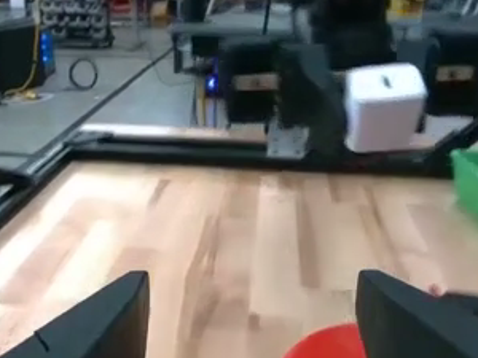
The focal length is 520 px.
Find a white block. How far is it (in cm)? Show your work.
Location: (384, 88)
Endpoints: (385, 66), (385, 150)
Size in pixels = 150 - 66 = 84 px
Actual size ~ 4.9 cm
Depth = focal length * actual size / size in pixels = 520 * 4.9 / 84 = 30.3 cm
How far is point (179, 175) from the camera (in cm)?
68.0
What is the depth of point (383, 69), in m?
0.294
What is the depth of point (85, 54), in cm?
509.5
